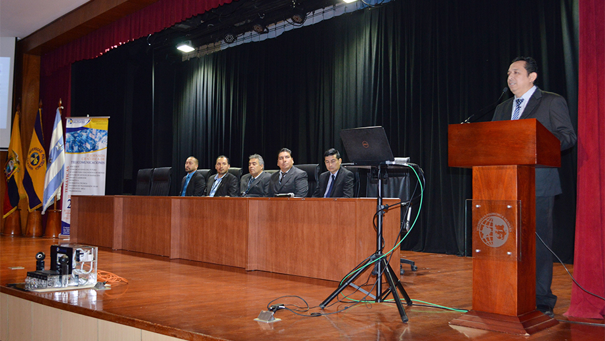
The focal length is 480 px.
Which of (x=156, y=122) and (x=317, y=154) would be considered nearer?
(x=317, y=154)

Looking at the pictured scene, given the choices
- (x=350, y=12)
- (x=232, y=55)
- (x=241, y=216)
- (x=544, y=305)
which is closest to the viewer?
(x=544, y=305)

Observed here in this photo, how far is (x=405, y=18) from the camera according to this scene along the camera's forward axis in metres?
5.84

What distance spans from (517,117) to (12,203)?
26.0 ft

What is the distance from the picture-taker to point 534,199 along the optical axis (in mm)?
2238

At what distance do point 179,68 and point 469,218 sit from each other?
7658mm

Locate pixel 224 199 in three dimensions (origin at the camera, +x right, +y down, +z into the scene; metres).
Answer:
(-0.70, 0.26, 4.31)

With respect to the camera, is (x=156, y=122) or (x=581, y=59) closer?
(x=581, y=59)

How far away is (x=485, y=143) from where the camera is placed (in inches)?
84.6

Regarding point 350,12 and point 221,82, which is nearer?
point 350,12

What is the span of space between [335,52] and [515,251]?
4.96m

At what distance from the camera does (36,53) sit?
27.4 feet

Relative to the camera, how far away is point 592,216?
253cm

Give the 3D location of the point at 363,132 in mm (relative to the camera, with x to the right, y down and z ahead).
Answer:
(331, -209, 2625)

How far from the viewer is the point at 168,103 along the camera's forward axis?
8711 mm

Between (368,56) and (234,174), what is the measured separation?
2.29 metres

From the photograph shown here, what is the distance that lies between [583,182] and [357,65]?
13.5ft

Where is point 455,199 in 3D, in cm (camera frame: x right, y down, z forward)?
(168, 32, 530)

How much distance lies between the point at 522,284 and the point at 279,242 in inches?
83.2

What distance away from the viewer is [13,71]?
8.25 metres

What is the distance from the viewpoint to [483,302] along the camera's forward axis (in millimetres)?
2160

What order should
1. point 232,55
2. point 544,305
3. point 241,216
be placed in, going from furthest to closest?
1. point 232,55
2. point 241,216
3. point 544,305

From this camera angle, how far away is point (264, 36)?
7.81m
